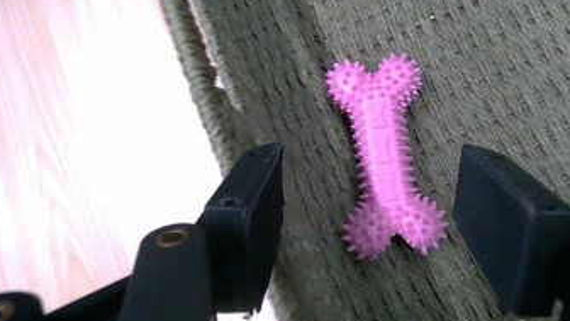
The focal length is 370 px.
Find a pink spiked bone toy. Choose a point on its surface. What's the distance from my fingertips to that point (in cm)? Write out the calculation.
Where the fingertips would meet: pixel (362, 164), depth ~ 11.2 cm
Pink spiked bone toy: pixel (392, 213), depth ~ 20.2 cm
Ahead = object depth - fingertip depth = 20.2 - 11.2 = 9.0 cm
Right of the fingertips ~ 2.4 cm
Down from the fingertips ~ 3.2 cm
Straight-line distance = sqrt(ahead**2 + right**2 + down**2) = sqrt(9.0**2 + 2.4**2 + 3.2**2) = 9.8 cm
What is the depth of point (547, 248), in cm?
7.0
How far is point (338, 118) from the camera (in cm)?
24.3
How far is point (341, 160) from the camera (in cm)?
23.8
